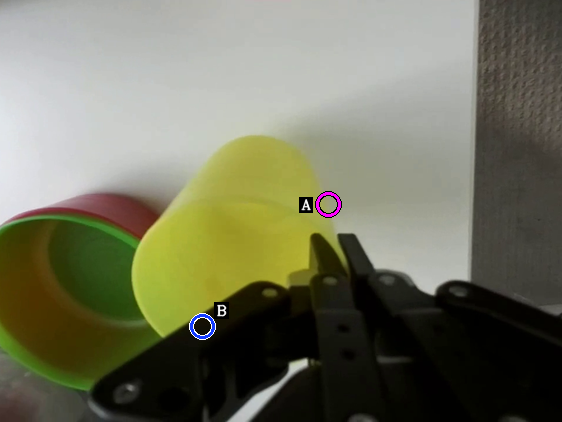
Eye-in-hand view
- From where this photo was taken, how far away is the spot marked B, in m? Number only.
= 0.104
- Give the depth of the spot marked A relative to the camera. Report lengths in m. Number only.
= 0.247
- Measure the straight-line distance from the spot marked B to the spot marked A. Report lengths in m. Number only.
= 0.154
